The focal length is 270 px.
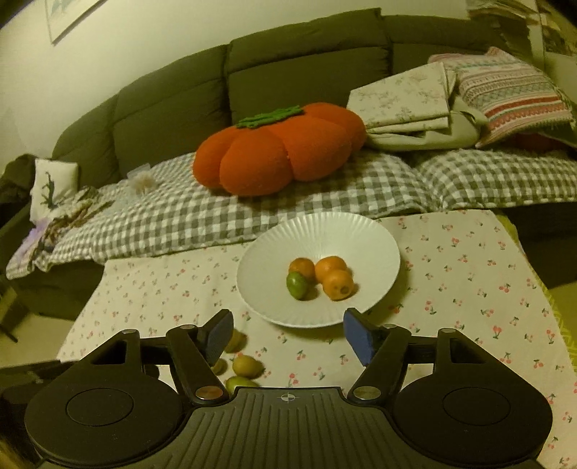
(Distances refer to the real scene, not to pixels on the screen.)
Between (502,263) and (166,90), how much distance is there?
1176mm

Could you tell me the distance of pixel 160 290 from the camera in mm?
431

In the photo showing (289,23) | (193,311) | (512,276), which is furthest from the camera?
(289,23)

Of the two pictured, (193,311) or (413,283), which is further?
(193,311)

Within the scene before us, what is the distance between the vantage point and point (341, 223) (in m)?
0.401

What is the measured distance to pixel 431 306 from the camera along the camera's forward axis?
28.4 cm

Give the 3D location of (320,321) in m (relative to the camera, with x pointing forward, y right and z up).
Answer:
(0.267, 0.032, -0.073)

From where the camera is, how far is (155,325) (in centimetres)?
36.7

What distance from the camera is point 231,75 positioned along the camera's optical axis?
0.827 m

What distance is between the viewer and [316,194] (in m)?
0.462

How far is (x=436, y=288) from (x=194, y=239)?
1.351 feet

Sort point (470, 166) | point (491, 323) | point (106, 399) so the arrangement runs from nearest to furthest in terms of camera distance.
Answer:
point (106, 399) < point (491, 323) < point (470, 166)

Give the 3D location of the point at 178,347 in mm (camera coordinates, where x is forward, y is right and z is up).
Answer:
(79, -36, -32)

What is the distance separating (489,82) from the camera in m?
0.396

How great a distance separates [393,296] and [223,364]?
22.2 centimetres

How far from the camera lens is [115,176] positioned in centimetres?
100.8

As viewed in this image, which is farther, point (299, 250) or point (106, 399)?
point (299, 250)

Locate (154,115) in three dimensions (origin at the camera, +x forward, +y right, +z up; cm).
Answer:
(88.9, -54.2, 54.0)

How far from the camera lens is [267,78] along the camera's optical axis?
0.794 metres

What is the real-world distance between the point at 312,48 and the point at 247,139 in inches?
22.43

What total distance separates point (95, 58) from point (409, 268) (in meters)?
1.666

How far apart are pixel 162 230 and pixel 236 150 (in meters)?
0.222

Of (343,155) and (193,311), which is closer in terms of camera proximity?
(193,311)
